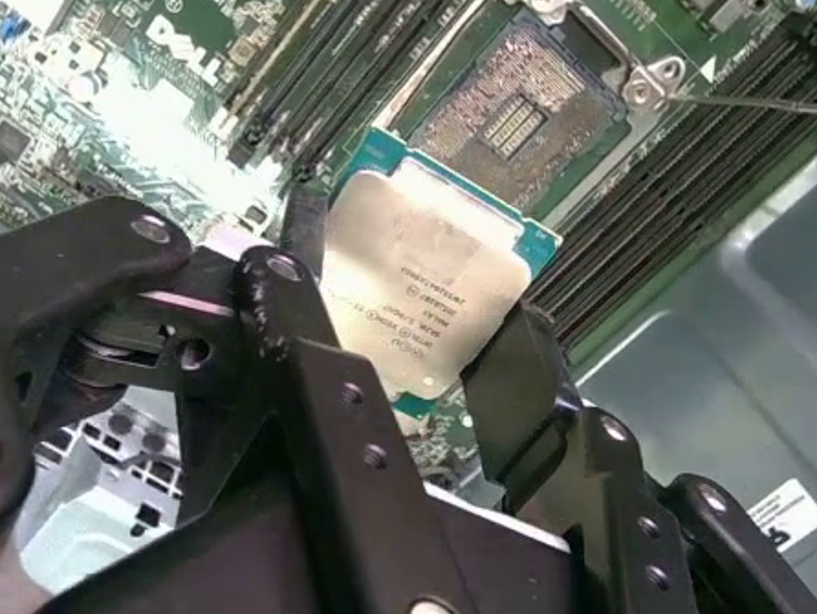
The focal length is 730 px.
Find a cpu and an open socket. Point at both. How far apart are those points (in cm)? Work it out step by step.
Cpu: pixel (424, 274), depth ≈ 14.7 cm
Open socket: pixel (521, 90), depth ≈ 24.4 cm
Difference across the image ≈ 7.9 cm
Depth difference = 24.4 − 14.7 = 9.7 cm
Straight-line distance = √(difference across the image² + depth difference²) = √(7.9² + 9.7²) = 12.5 cm
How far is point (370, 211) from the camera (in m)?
0.142
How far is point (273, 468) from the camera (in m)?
0.087
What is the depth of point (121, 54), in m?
0.238
